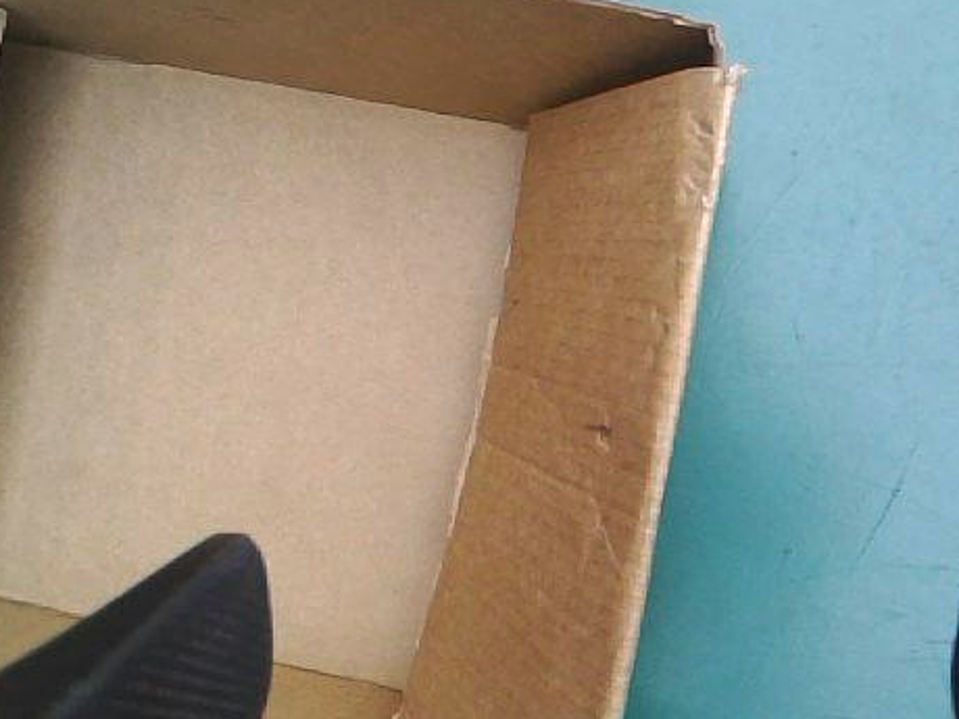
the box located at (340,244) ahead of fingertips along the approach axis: 20.9 centimetres
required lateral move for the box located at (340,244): left
